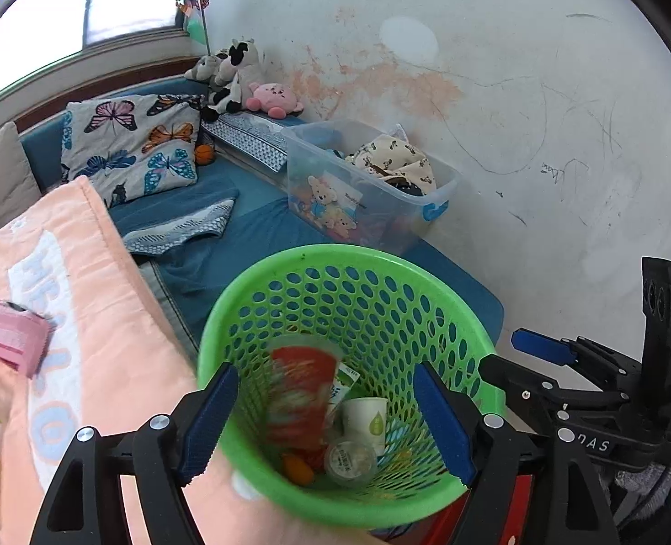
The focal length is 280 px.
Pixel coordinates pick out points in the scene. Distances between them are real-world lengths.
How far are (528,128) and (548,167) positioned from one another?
110mm

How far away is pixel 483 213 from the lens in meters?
0.719

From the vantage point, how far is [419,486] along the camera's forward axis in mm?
168

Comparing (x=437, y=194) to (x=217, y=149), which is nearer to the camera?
(x=437, y=194)

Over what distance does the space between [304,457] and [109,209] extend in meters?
0.960

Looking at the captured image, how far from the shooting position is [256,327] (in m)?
0.282

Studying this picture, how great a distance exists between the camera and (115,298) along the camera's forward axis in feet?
0.650

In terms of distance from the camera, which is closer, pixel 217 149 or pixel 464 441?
pixel 464 441

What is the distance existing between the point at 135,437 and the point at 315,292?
0.275 metres

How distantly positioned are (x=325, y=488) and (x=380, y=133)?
35.65 inches

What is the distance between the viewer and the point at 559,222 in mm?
565

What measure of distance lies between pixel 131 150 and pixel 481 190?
1.166 m

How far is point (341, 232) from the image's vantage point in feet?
2.419

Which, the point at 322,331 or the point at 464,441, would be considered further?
the point at 322,331

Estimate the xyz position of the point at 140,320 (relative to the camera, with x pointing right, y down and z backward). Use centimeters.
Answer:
(-16.2, 3.7, -19.1)

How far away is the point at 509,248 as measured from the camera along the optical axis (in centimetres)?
70.2

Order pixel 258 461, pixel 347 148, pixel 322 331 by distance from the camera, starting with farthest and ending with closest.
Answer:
pixel 347 148 → pixel 322 331 → pixel 258 461

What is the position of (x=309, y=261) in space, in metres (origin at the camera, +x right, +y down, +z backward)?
(-0.028, -0.011, -0.298)

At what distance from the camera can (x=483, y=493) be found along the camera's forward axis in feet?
0.139

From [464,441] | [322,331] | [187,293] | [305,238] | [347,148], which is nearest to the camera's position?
[464,441]

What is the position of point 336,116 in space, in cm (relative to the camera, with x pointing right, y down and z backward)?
(0.8, -55.7, -89.7)

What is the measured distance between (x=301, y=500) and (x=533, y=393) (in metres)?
0.144

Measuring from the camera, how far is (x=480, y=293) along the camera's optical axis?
0.766m
